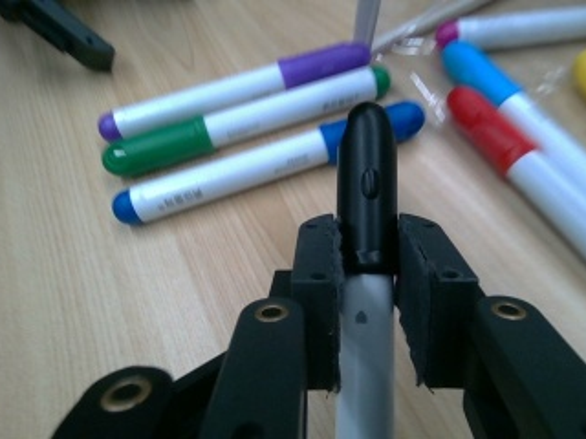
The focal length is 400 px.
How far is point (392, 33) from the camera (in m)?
0.212
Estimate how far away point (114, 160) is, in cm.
17.1
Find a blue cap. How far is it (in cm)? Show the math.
Position in the image: (471, 68)
Edge pixels: (467, 85), (490, 61)
Span in pixels = sqrt((490 - 467)^2 + (85 - 61)^2) = 33 px
True span ≈ 1.5 cm
Distance from the camera = focal length * true span / span in pixels = 400 * 1.5 / 33 = 18.2 cm
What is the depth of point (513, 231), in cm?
15.4
